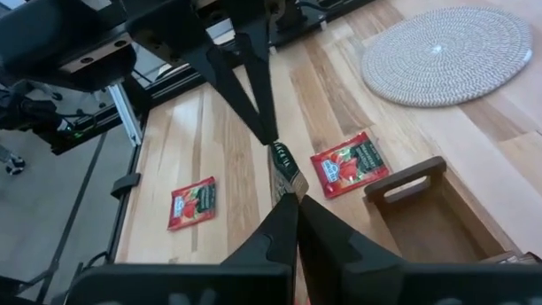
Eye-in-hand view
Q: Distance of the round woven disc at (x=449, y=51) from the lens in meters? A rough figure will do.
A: 0.38 metres
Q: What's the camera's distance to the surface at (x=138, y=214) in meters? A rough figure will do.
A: 0.45 metres
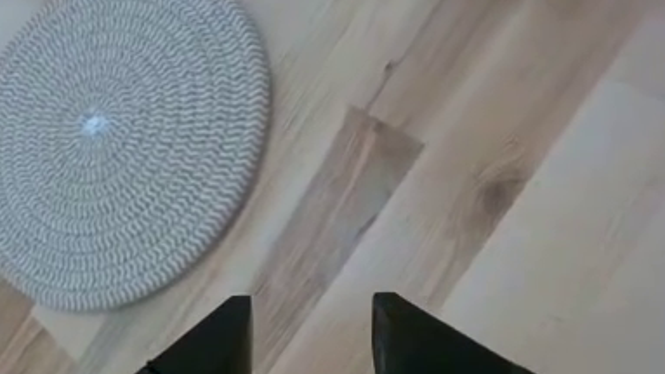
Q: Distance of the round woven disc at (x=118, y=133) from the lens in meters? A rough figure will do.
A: 0.29 metres
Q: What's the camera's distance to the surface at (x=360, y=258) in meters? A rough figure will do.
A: 0.25 metres
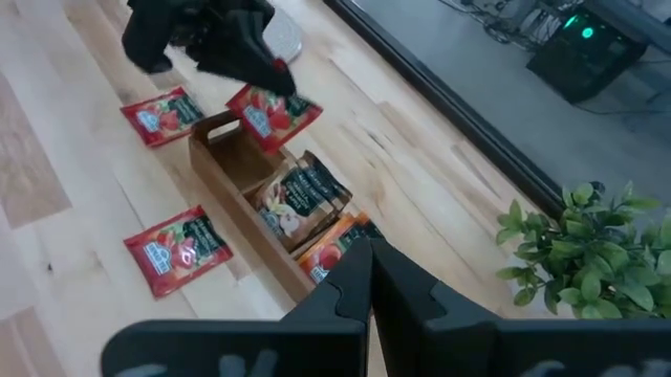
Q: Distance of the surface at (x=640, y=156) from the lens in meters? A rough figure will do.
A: 2.28 metres
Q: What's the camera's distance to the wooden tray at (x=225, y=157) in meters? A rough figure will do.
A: 0.38 metres
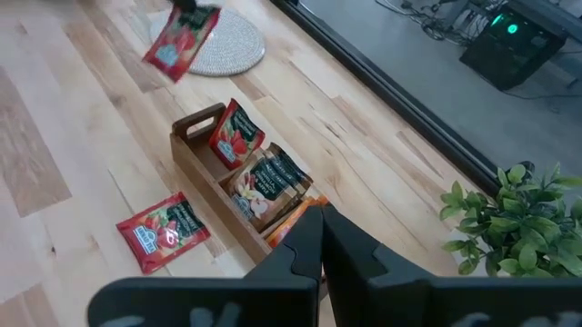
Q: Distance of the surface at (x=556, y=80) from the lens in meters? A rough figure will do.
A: 2.46 metres
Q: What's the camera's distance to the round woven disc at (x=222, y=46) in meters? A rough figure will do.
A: 0.52 metres
